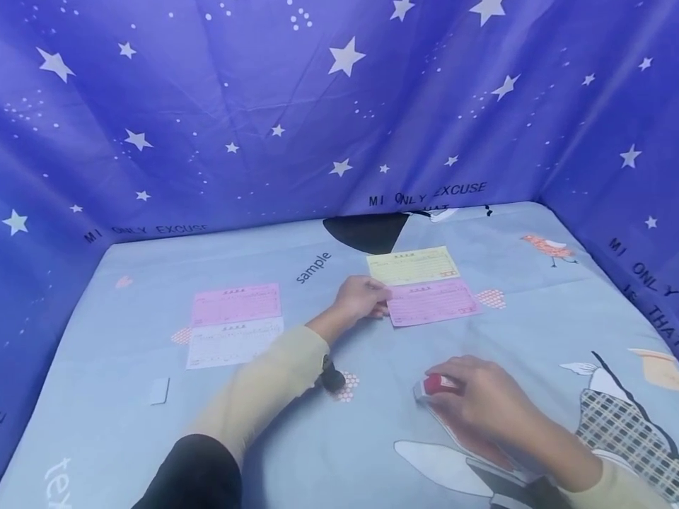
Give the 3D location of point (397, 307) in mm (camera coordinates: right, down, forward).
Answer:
(103, 106, 602)

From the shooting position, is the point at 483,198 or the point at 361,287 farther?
the point at 483,198

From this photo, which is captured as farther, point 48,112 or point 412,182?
point 412,182

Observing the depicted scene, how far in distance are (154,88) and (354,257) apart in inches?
18.11

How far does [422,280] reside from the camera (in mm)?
641

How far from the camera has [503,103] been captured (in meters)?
0.57

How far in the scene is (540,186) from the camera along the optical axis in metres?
0.76

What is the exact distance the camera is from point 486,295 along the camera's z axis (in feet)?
2.02

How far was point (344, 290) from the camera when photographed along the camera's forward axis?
1.758 feet

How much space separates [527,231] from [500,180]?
0.430 feet

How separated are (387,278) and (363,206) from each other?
0.20 meters

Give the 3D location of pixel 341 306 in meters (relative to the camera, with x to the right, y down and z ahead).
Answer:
(0.002, 0.089, 0.508)

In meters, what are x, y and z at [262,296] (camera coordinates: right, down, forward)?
(-0.151, 0.091, 0.631)

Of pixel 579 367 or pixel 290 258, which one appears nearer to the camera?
pixel 579 367

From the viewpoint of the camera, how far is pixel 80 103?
46.1 cm

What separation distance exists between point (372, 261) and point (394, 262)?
0.142 feet

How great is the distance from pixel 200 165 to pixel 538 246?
0.66 m

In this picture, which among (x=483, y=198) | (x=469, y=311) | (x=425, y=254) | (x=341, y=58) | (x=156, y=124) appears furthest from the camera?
(x=483, y=198)

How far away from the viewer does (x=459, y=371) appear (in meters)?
0.42

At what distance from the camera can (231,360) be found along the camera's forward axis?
0.54 meters

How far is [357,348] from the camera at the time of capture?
563mm

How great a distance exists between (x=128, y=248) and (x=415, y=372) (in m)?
0.68

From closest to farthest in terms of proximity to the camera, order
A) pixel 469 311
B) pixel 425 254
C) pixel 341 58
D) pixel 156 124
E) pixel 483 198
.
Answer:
pixel 341 58
pixel 156 124
pixel 469 311
pixel 425 254
pixel 483 198
